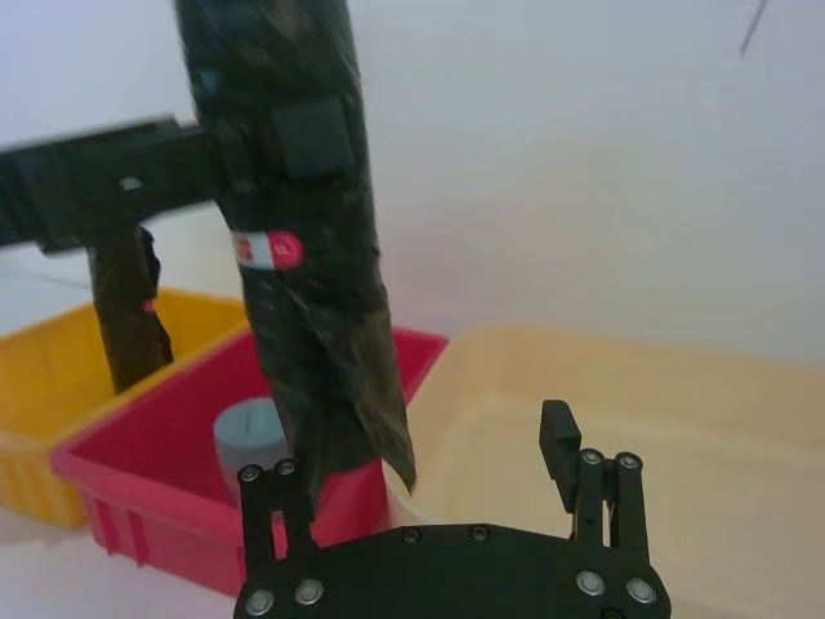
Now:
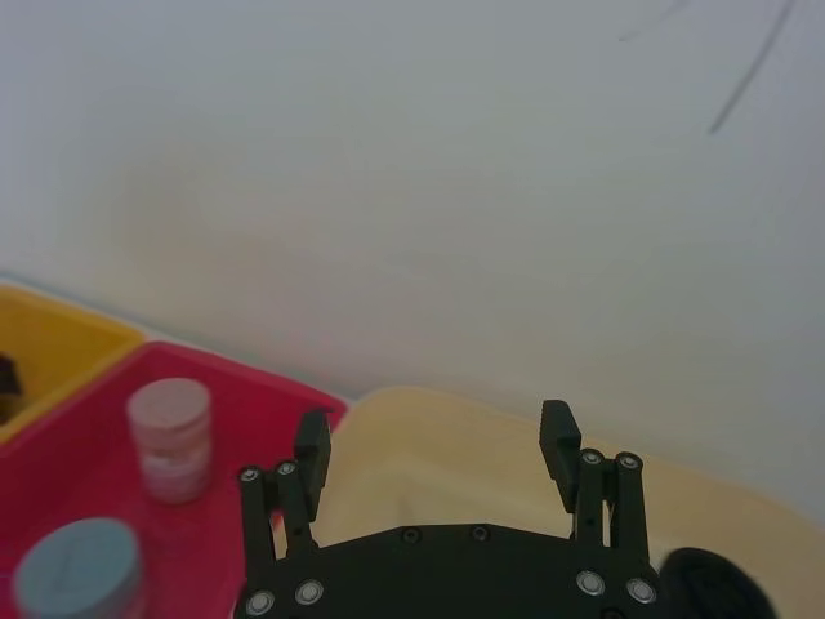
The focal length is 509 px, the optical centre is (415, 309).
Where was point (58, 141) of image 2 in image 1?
hidden
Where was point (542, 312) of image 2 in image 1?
[612, 247]
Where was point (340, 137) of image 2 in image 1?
[420, 123]
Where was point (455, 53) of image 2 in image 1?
[508, 34]
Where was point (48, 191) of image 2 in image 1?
[182, 218]
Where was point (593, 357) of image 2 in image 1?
[667, 283]
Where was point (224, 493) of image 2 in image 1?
hidden
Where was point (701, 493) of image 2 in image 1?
[798, 388]
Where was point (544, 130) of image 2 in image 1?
[590, 82]
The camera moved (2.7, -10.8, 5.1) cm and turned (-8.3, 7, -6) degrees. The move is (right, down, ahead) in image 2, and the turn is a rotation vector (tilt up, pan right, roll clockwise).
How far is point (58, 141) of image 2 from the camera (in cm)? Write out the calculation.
Same point in image 1: hidden, so can't triangulate
Estimated depth ≈ 45.4 cm
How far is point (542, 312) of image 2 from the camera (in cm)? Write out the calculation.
Same point in image 1: (612, 247)
Lens distortion: small
With the camera's turn undone = (612, 247) rotated by (8.3, -7, 6) degrees = (556, 192)
Disparity in y = 192 − 312 = -120 px
Pixels from centre = 192 − 309 = -117 px
Depth = (focal length × move down − pixels from centre × move ahead) / disparity = (509 × (-10.8) − (-117) × 5.1) / (-120) = (-5497.2 − (-596.7)) / (-120) = -4900.5 / (-120) = 40.8 cm
